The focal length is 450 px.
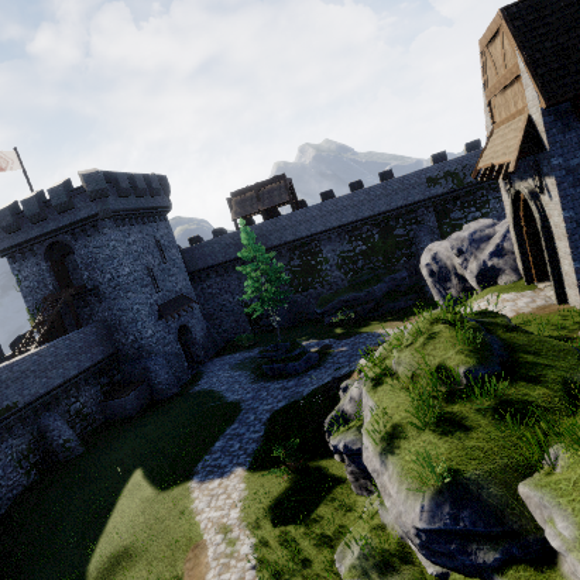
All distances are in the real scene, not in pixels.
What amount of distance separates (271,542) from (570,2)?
17.8 m

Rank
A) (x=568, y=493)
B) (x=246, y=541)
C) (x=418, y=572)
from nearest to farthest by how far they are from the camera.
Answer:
(x=568, y=493), (x=418, y=572), (x=246, y=541)

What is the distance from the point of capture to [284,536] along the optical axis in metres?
13.7

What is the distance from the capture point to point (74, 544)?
1860 centimetres

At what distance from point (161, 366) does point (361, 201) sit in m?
22.9

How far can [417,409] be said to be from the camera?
30.1 ft

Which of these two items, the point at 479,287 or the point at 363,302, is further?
the point at 363,302

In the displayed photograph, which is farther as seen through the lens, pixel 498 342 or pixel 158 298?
pixel 158 298

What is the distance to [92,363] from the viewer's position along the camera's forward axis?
102ft

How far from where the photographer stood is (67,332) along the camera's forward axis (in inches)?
1287

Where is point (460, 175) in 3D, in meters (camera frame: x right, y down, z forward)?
(14.36, -9.64, 39.91)

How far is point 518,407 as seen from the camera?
28.3 ft

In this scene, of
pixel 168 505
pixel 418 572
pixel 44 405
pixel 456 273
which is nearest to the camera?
pixel 418 572

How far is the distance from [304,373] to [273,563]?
14.9 meters

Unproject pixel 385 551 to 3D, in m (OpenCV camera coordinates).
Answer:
(2.33, 6.46, 11.08)

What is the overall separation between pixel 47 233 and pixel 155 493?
897 inches

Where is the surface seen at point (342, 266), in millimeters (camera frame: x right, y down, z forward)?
(4820, -2203, 43800)

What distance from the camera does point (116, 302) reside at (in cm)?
3329

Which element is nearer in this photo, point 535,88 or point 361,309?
point 535,88

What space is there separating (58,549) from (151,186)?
2796 cm

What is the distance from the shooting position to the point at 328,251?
4380cm

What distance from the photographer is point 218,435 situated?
894 inches

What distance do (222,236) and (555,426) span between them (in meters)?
39.5
